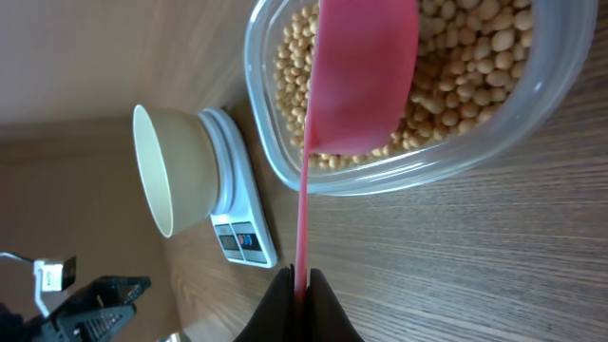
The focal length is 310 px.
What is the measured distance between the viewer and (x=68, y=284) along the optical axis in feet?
1.364

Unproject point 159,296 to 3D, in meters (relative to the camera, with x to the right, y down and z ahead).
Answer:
(-0.497, 0.443, 1.073)

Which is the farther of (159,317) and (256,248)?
(159,317)

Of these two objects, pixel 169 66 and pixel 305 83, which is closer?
pixel 305 83

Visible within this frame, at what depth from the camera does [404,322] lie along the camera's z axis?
9.04 inches

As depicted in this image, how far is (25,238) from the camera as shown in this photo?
91.4 cm

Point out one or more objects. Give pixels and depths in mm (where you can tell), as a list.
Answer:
- tub (446,151): 110 mm
- scoop (366,77)

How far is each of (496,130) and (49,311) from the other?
20.77 inches

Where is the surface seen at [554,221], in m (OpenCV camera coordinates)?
(0.119, 0.024, 0.143)

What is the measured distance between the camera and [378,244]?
0.775 feet

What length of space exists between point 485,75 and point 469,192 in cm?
7.7

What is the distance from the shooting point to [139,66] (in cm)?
78.3

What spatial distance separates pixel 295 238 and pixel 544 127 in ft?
0.799

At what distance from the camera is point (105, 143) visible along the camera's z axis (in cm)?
104.9

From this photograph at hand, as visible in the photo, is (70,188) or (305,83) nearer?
(305,83)

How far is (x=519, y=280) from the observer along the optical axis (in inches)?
6.28

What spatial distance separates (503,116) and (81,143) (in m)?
1.212

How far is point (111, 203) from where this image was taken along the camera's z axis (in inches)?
40.78
